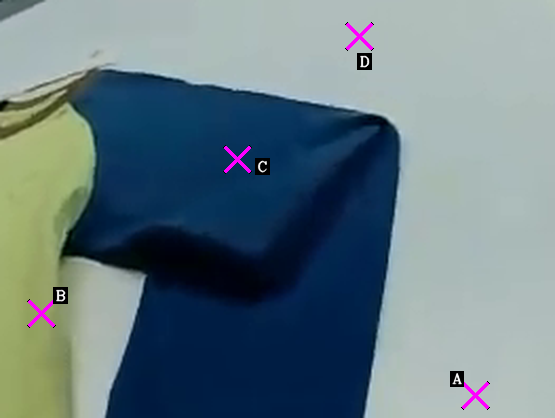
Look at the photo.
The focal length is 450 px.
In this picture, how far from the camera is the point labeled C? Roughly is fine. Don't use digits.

Twenty-three centimetres

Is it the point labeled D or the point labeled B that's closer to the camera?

The point labeled B

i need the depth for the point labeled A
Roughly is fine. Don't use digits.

Thirteen centimetres

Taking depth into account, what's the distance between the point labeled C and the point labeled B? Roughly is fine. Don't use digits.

Twelve centimetres

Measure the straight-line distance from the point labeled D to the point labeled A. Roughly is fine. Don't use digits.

Twenty-nine centimetres

